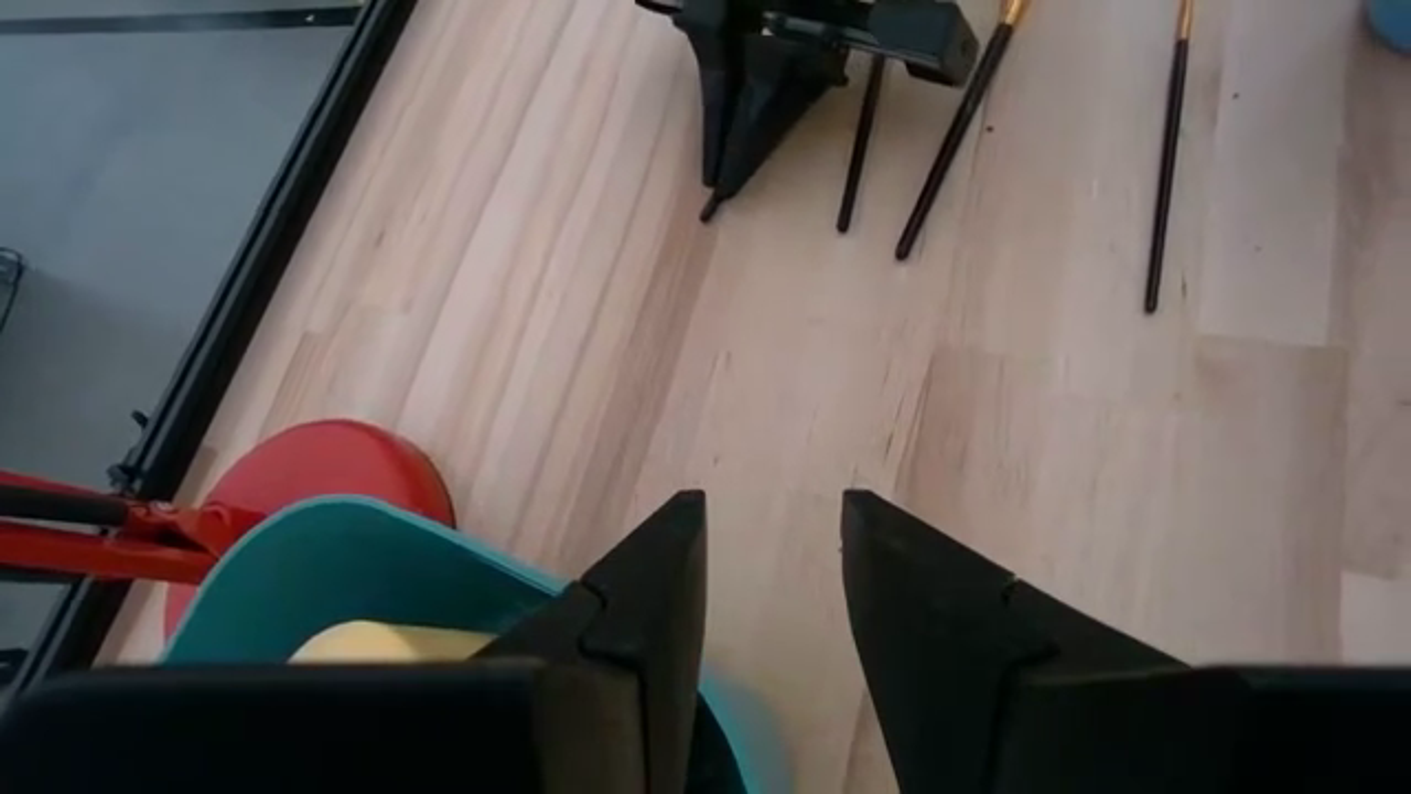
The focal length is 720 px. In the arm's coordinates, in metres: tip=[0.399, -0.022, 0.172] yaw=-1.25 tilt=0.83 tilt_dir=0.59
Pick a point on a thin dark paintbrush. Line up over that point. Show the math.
Thin dark paintbrush: at (997, 47)
Spot straight below the gripper: (875, 652)
Offset right in the image ≈ 0.084 m
Offset up in the image ≈ 0.266 m
Image right, in the arm's axes = (cos(yaw), sin(yaw)) = (cos(-1.25), sin(-1.25)) = (0.315, -0.949)
Image up, in the arm's axes = (-sin(yaw), cos(yaw)) = (0.949, 0.315)
Move = offset right × image right + offset up × image up = 0.084 × (0.315, -0.949) + 0.266 × (0.949, 0.315) = (0.279, 0.004) m
Goal = tip + move = (0.399, -0.022) + (0.279, 0.004) = (0.678, -0.018) m
Distance to move = √(0.279² + 0.004²) = 0.279 m
Lined up before moving (within 0.02 m)? 0.279 ≥ 0.02, so no
